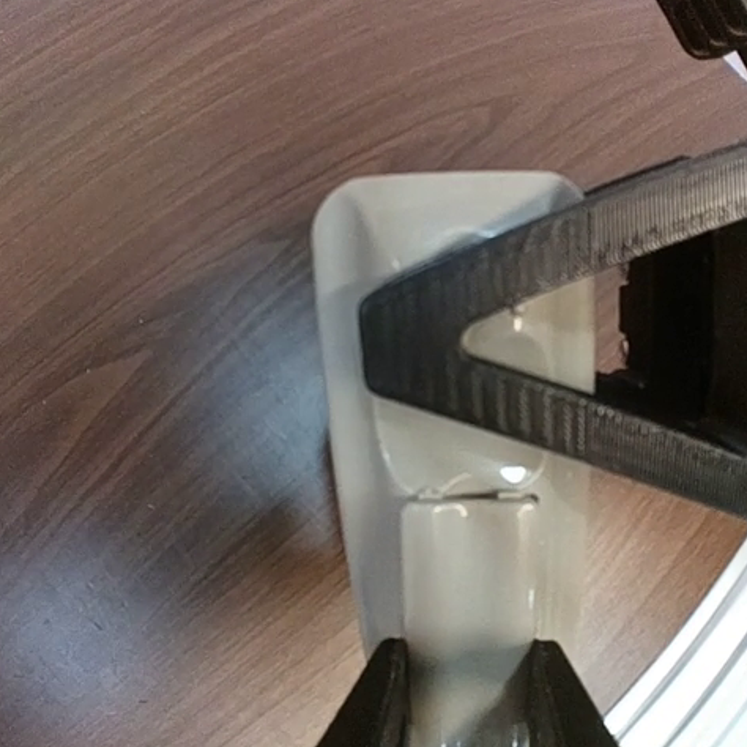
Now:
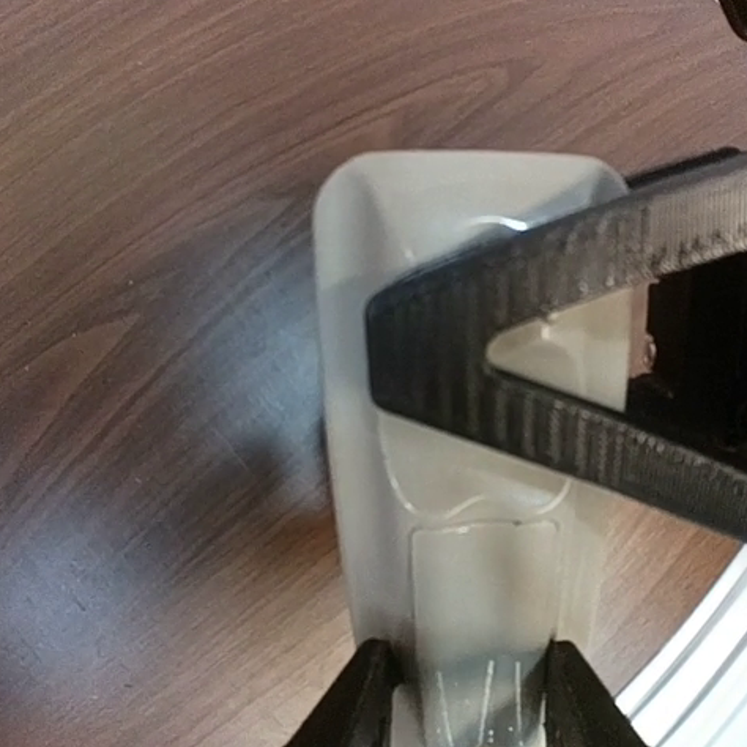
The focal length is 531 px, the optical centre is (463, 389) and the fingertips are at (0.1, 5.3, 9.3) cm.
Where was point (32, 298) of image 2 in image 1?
[47, 336]
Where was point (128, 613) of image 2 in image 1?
[142, 632]
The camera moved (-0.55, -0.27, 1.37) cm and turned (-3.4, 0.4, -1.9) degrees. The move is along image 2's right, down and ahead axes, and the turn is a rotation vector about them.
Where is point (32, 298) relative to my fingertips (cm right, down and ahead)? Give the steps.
Match in image 1: (47, 336)
Lens distortion: too large to triangulate
Estimated depth ≈ 17.5 cm
Right of the camera ≈ -18.6 cm
Down from the camera ≈ -3.9 cm
From the fingertips = (right, down, depth) − fingertips = (-18.6, -3.9, 17.5) − (0.1, 5.3, 9.3) = (-18.7, -9.2, 8.2) cm
Would the fingertips close on that exact spot? no
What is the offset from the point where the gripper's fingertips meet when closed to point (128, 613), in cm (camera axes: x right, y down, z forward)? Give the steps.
Match in image 1: (142, 632)
Lens distortion: too large to triangulate
Estimated depth ≈ 16.9 cm
Right of the camera ≈ -13.3 cm
Down from the camera ≈ 8.9 cm
From the fingertips = (right, down, depth) − fingertips = (-13.3, 8.9, 16.9) − (0.1, 5.3, 9.3) = (-13.4, 3.6, 7.6) cm
Would the fingertips close on that exact spot? no
